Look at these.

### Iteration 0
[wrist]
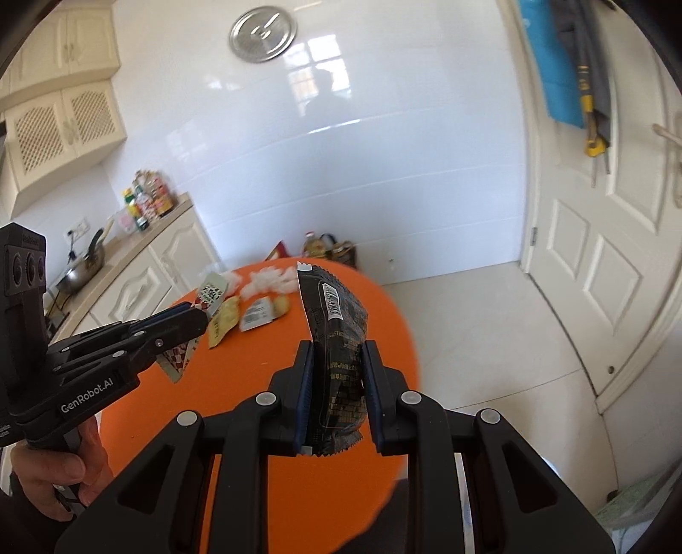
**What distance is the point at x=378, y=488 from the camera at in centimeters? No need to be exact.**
18

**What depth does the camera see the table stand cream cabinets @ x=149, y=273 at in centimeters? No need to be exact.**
94


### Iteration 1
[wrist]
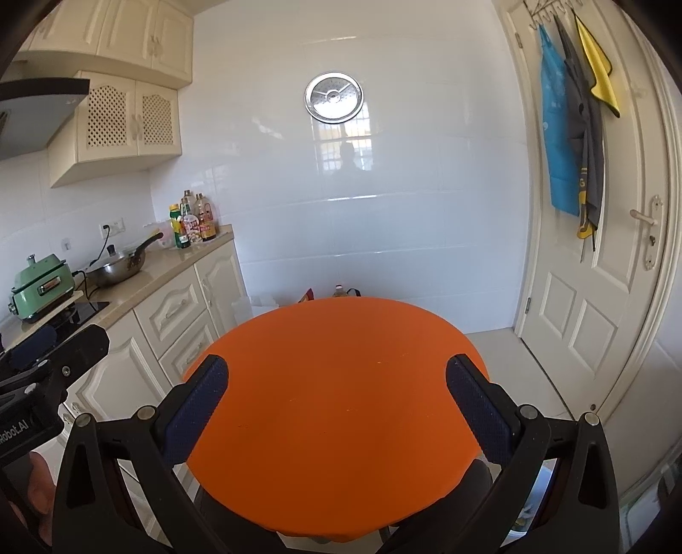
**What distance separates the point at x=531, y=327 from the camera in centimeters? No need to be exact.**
130

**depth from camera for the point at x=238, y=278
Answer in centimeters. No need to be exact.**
152

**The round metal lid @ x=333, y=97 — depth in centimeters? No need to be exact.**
112

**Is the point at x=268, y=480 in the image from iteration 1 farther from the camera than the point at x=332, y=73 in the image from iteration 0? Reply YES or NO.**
NO.

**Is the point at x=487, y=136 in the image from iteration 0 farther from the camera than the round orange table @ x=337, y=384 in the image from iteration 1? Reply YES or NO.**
YES.

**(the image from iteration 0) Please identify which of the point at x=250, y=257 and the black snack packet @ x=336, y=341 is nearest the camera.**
black snack packet @ x=336, y=341

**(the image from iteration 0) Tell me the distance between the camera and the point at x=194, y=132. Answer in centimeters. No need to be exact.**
102

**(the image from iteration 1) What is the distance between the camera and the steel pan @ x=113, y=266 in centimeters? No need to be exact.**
80

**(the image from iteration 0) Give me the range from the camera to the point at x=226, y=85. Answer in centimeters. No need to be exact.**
89

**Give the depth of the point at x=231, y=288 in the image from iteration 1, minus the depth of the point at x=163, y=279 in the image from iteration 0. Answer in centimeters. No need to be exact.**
40

